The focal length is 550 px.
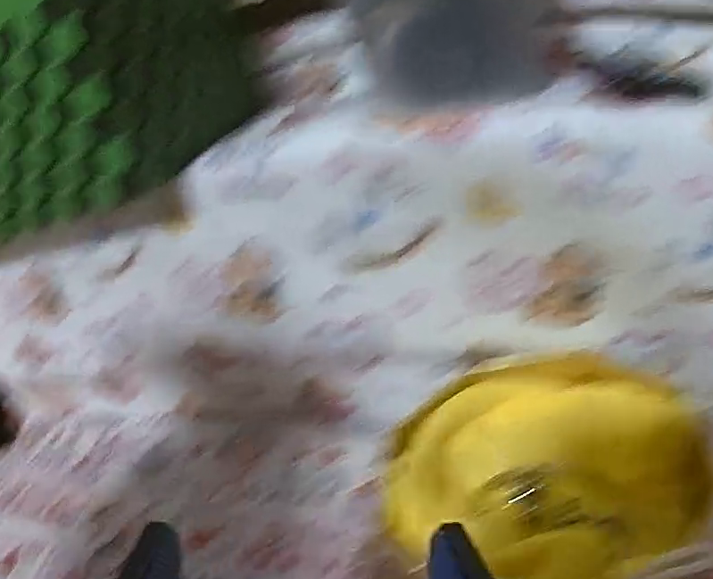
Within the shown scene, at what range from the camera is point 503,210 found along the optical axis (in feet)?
0.64

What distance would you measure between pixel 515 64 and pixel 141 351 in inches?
8.94

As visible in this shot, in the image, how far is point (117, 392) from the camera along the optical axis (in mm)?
307

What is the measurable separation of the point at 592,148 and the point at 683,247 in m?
0.05

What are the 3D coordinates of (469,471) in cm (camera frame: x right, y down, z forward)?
(4.4, 6.8, 19.6)

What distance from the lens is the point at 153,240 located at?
23.7cm

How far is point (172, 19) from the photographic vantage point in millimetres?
220

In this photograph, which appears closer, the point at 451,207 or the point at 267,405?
the point at 451,207

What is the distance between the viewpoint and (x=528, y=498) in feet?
0.61

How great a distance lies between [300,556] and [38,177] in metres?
0.20

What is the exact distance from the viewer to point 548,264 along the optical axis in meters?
0.20

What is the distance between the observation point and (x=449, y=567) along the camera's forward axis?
0.10 metres

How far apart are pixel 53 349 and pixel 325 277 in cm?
18.4

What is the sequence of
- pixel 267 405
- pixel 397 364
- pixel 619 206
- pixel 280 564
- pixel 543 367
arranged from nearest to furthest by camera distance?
pixel 619 206, pixel 280 564, pixel 543 367, pixel 397 364, pixel 267 405

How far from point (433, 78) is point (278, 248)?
0.308ft

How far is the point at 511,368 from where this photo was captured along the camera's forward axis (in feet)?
0.73

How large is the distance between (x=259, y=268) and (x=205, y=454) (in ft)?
0.35

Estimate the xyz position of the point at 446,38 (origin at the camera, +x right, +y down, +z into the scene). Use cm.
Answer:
(3.5, -9.5, 18.8)

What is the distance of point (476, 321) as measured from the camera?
0.22 meters

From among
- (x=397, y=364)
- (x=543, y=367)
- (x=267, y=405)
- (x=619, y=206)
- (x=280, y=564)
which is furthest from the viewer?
(x=267, y=405)

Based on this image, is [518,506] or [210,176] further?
[210,176]

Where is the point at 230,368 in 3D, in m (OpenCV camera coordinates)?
(-0.063, 0.039, 0.267)
